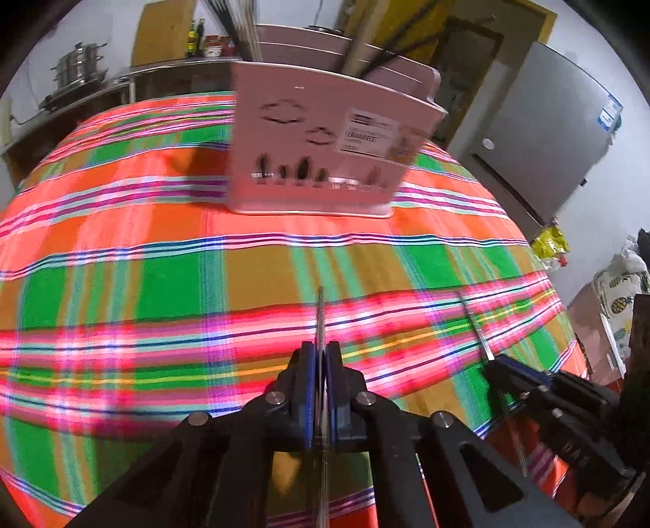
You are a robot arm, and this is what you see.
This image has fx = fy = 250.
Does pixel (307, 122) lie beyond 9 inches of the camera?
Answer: no
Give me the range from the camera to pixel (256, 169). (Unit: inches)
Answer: 6.0 inches
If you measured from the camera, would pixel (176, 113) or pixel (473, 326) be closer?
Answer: pixel (473, 326)
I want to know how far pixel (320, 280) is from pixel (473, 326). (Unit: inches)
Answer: 4.9 inches
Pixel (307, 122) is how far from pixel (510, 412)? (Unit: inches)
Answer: 9.6 inches
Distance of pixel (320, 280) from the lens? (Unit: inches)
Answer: 6.1 inches
